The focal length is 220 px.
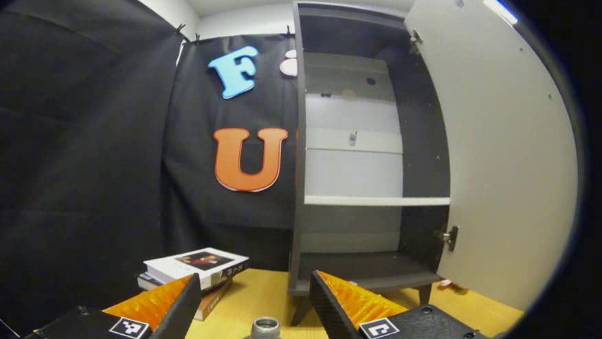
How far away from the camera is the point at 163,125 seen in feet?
2.573

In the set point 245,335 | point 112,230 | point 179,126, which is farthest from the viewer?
point 179,126

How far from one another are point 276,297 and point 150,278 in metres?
0.341

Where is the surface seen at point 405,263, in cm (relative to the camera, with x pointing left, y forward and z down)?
(-28.5, 48.1, 26.5)

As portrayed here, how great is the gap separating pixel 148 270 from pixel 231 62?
41.53 inches

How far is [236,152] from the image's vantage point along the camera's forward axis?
81.7 centimetres

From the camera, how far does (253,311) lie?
0.426 m

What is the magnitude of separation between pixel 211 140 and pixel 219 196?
264 millimetres

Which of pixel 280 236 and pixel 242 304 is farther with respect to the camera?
pixel 280 236

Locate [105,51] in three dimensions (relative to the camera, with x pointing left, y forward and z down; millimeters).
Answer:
(750, 494, -581)

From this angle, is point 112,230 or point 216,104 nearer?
point 112,230

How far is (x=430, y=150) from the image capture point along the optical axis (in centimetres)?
50.4

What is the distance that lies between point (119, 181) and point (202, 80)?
25.63 inches

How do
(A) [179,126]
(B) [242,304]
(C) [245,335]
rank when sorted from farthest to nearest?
(A) [179,126] → (B) [242,304] → (C) [245,335]

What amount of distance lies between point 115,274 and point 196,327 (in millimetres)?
507

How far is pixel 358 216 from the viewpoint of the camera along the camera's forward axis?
23.85 inches

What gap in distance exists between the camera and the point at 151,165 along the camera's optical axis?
720 millimetres

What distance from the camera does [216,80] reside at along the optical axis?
91.4 cm

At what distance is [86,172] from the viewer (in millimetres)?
478

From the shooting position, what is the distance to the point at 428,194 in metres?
0.504

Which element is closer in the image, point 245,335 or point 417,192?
point 245,335

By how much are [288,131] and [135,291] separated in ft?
3.181

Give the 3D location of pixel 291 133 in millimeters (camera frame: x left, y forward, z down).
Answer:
(33, 837, -156)
